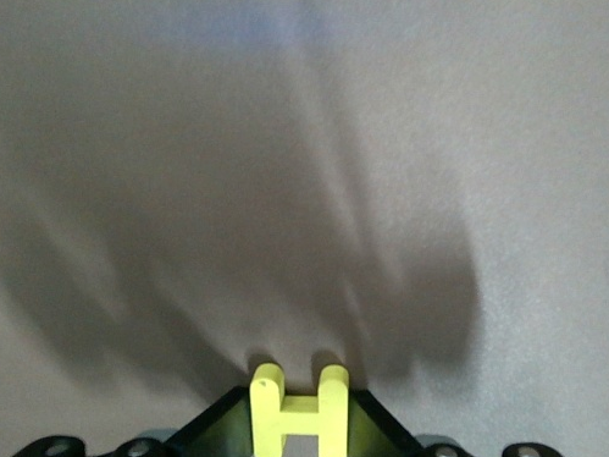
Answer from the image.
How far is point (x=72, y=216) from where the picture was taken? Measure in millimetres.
138 millimetres or so.
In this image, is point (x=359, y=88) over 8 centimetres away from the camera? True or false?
true
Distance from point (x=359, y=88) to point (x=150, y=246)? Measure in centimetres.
They're about 7.3 centimetres apart.
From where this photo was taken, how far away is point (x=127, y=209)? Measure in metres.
I'd estimate 0.135 metres.
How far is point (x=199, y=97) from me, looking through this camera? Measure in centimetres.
I'd estimate 12.5 centimetres.
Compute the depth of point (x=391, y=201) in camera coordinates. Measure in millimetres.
The camera is 128 millimetres from point (x=391, y=201).
